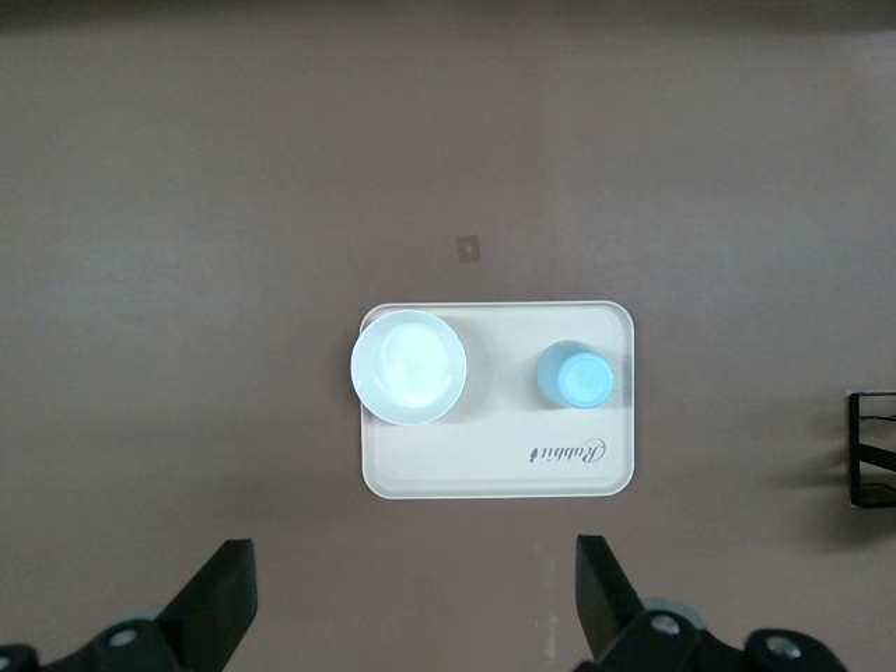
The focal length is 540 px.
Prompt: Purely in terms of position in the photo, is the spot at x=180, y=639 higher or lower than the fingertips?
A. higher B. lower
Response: B

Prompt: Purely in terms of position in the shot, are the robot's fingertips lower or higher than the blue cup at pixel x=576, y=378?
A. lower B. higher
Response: A

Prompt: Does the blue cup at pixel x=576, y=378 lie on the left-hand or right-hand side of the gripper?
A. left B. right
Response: B

